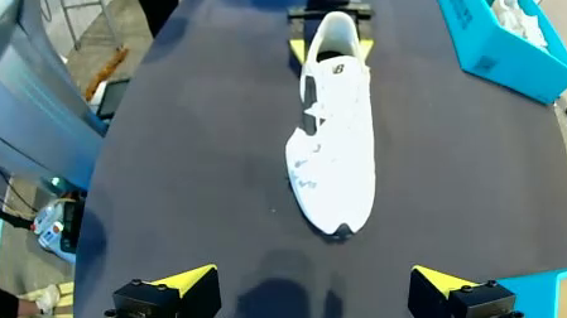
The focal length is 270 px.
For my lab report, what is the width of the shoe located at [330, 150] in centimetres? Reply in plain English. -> Just about 9cm.
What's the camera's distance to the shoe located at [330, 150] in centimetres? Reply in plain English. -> 30cm or so.
